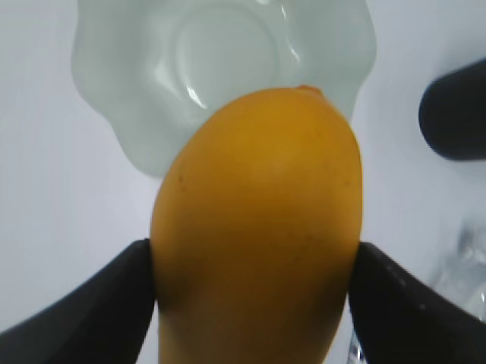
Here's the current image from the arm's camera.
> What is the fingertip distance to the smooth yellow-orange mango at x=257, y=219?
I estimate 3.3 cm.
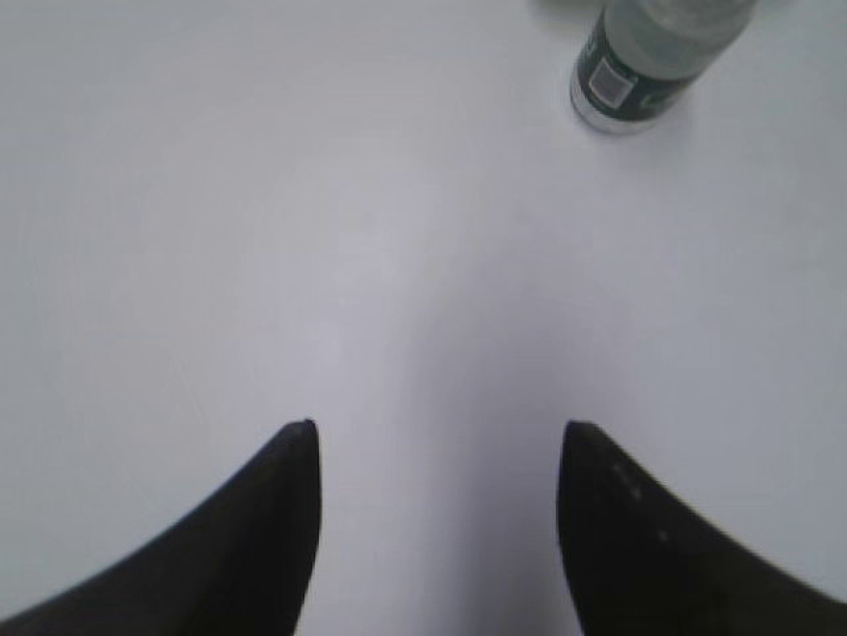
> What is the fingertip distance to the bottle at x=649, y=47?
I estimate 23.6 cm.
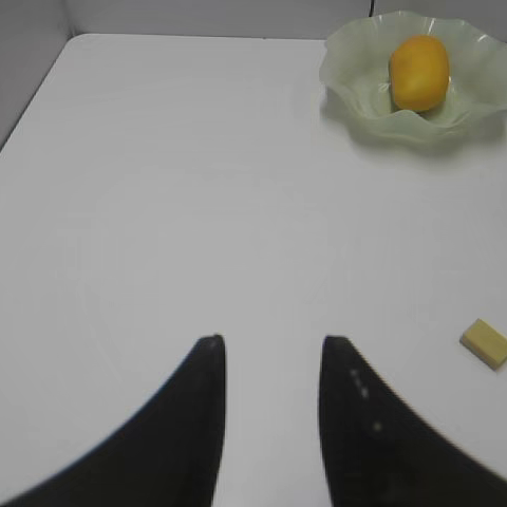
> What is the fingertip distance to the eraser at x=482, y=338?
I estimate 31.1 cm.
